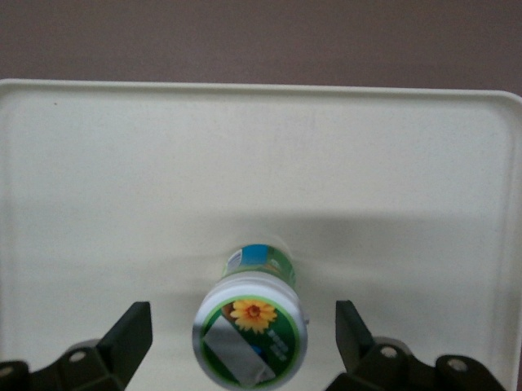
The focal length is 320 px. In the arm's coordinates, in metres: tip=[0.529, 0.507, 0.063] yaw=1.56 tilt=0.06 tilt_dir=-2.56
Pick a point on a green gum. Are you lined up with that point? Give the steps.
Green gum: at (252, 331)
Where the gripper would land: (245, 303)
Error right in the picture: about 0.005 m
Error up in the picture: about -0.005 m
Picture right, in the arm's axes = (cos(yaw), sin(yaw)) = (cos(1.56), sin(1.56)) = (0.011, 1.000)
Picture up, in the arm's axes = (-sin(yaw), cos(yaw)) = (-1.000, 0.011)
Move = error right * picture right + error up * picture up = 0.005 * (0.011, 1.000) + (-0.005) * (-1.000, 0.011) = (0.005, 0.005) m
New position = tip + move = (0.529, 0.507) + (0.005, 0.005) = (0.534, 0.512) m
Distance to move = sqrt(0.005^2 + 0.005^2) = 0.007 m
Lined up (within 0.02 m)? 0.007 < 0.02, so yes
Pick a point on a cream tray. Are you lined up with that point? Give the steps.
Cream tray: at (163, 163)
Where the gripper would land: (245, 303)
Error right in the picture: about -0.064 m
Error up in the picture: about 0.072 m
Picture right, in the arm's axes = (cos(yaw), sin(yaw)) = (cos(1.56), sin(1.56)) = (0.011, 1.000)
Picture up, in the arm's axes = (-sin(yaw), cos(yaw)) = (-1.000, 0.011)
Move = error right * picture right + error up * picture up = -0.064 * (0.011, 1.000) + 0.072 * (-1.000, 0.011) = (-0.073, -0.063) m
New position = tip + move = (0.529, 0.507) + (-0.073, -0.063) = (0.456, 0.444) m
Distance to move = sqrt((-0.073)^2 + (-0.063)^2) = 0.096 m
Lined up (within 0.02 m)? 0.096 >= 0.02, so no
